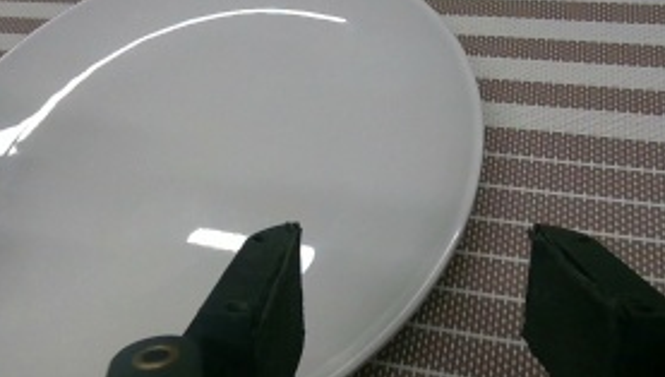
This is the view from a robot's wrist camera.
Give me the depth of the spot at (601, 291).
6.9 centimetres

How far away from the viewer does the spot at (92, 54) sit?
23.5 centimetres

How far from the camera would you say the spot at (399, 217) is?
16.3 centimetres

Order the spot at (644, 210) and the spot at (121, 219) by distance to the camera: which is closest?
The spot at (644, 210)

